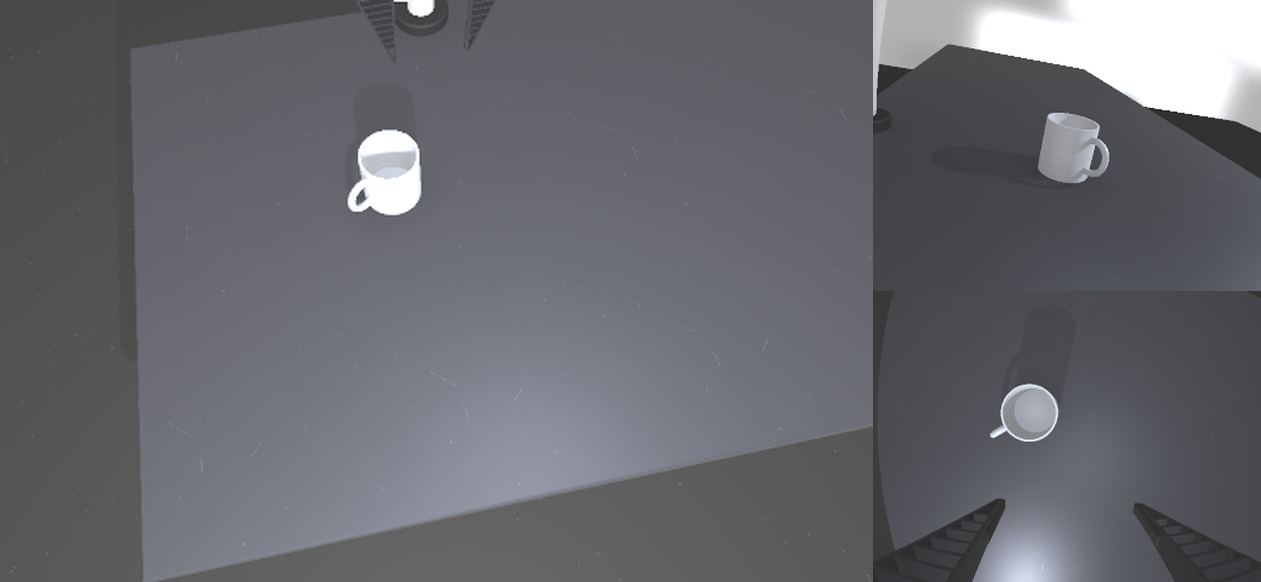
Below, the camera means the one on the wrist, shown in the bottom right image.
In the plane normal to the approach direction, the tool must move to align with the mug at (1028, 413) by 58 mm left and 36 mm up.
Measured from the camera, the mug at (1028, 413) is 405 mm away.
